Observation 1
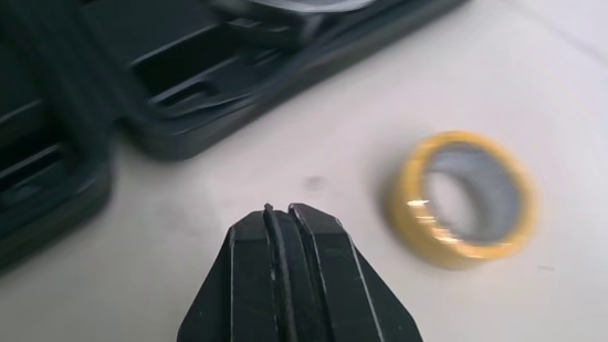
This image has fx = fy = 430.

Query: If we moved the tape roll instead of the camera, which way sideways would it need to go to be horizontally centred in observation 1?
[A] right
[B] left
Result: [B] left
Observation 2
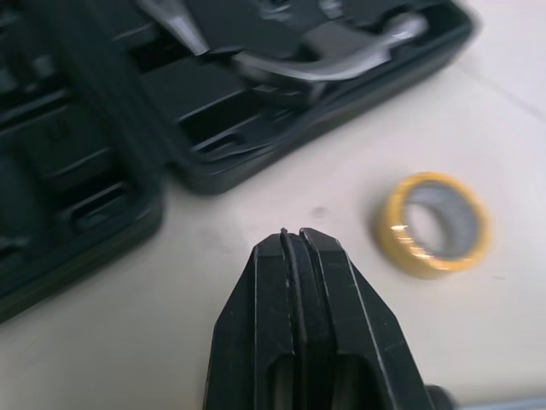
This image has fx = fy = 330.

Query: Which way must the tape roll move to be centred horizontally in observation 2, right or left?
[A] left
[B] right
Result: [A] left
